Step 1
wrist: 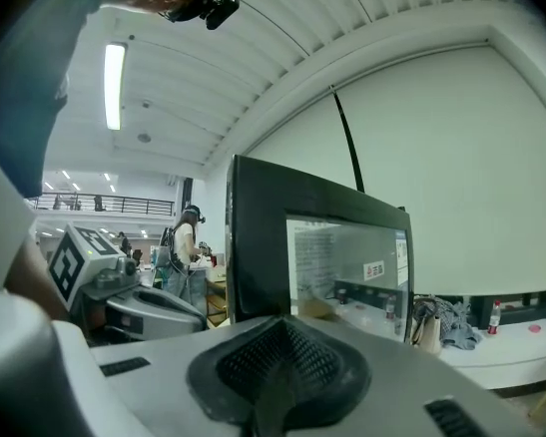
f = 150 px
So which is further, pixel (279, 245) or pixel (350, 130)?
pixel (350, 130)
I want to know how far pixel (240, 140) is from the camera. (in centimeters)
208.9
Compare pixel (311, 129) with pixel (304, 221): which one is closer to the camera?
pixel (304, 221)
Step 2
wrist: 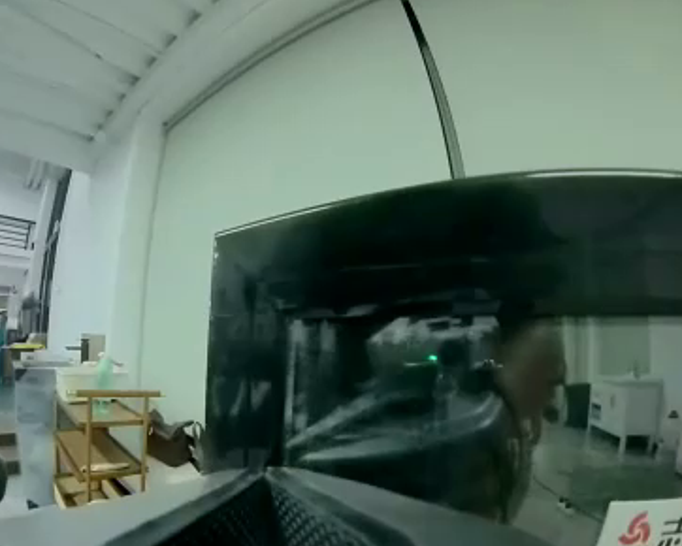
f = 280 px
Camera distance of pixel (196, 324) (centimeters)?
118.0
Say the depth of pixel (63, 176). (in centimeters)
334.3
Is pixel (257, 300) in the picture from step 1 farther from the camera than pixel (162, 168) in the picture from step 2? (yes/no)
No.
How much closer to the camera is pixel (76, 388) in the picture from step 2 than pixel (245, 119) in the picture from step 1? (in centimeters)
106.3
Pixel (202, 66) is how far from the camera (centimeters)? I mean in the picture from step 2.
140.8
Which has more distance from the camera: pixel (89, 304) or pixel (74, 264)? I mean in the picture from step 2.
pixel (74, 264)
